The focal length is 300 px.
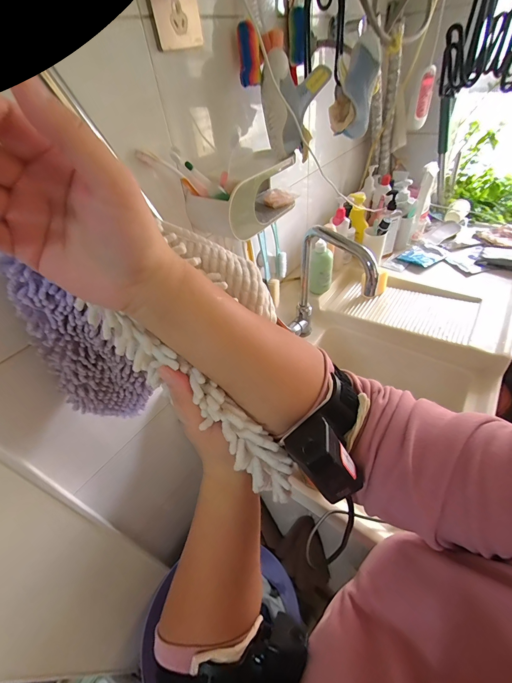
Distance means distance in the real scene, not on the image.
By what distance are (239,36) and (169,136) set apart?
0.205 meters

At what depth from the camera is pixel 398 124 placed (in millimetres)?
969

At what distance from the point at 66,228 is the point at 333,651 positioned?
1.161 ft

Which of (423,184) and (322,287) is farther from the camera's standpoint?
(423,184)

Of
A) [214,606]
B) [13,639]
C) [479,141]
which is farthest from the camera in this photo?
[479,141]

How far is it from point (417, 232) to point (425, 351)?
1.688ft

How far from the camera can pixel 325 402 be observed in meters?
0.230

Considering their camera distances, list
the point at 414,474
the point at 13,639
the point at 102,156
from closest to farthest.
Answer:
the point at 102,156
the point at 414,474
the point at 13,639

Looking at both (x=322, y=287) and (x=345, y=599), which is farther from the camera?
(x=322, y=287)

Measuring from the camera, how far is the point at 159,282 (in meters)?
0.189

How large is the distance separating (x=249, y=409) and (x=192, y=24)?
536 millimetres

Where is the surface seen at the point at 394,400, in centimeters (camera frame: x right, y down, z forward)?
(11.5, 4.9, 24.8)

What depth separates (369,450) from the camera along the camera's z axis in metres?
0.231

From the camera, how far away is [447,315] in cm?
88.1

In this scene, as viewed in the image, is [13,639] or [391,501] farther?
[13,639]

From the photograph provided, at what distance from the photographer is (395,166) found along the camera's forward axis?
114.3 cm

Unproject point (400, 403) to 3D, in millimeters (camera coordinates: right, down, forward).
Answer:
(119, 51, 247)

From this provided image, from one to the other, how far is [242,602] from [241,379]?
0.191 meters

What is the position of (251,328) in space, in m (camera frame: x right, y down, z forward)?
(-0.004, -0.010, 0.218)

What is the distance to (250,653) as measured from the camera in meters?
0.239

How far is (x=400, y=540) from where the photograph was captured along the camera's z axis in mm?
260

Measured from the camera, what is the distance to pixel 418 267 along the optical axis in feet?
3.142

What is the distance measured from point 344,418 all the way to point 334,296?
2.265ft
